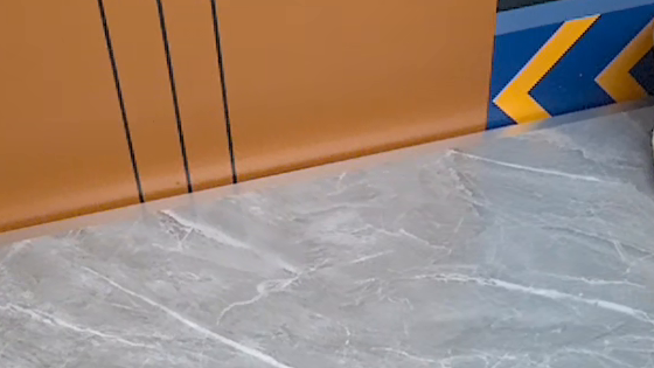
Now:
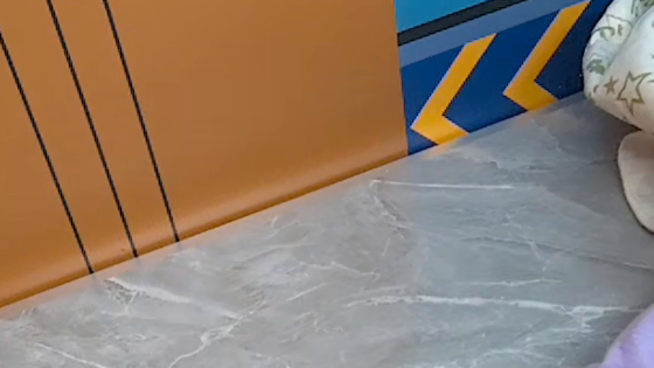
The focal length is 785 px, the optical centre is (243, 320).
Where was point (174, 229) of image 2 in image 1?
[234, 170]
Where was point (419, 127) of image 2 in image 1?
[502, 102]
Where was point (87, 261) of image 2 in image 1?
[139, 189]
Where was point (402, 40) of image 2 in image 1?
[501, 6]
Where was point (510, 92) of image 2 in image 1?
[602, 80]
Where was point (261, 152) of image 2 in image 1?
[335, 103]
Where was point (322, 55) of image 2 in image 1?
[417, 10]
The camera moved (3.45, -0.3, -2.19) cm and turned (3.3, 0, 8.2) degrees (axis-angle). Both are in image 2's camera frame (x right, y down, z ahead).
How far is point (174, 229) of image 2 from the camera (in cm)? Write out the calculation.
Same point in image 1: (234, 170)
Lens distortion: small, but non-square pixels can throw off triangulation
Depth by eye: about 62.8 cm
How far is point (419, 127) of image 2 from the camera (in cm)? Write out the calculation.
Same point in image 1: (502, 102)
Lens distortion: small, but non-square pixels can throw off triangulation
Depth by eye: about 64.2 cm
